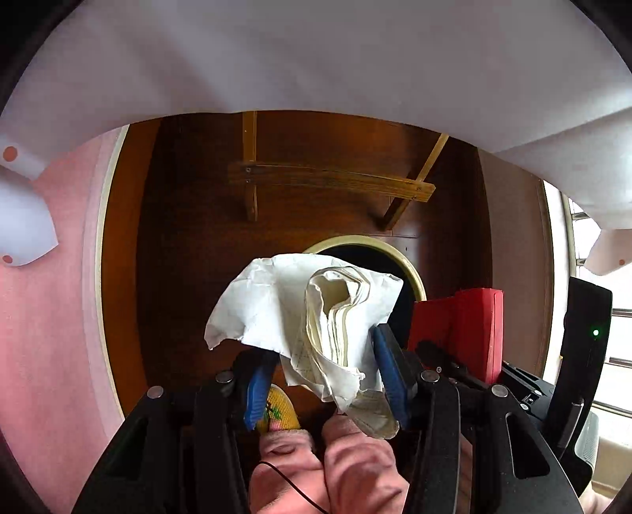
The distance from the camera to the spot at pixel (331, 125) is 26.3 in.
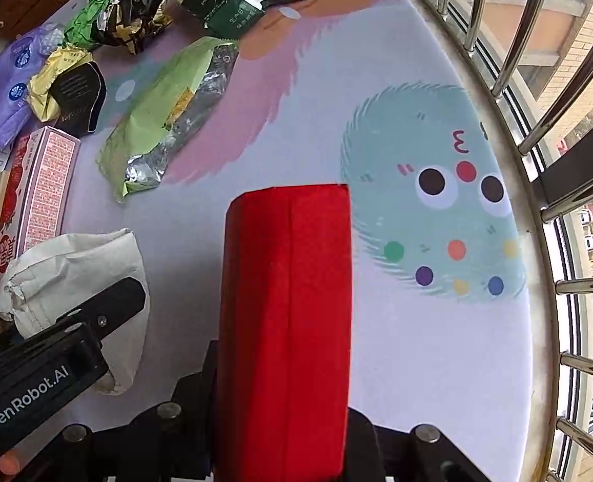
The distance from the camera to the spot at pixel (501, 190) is 5.1 in.
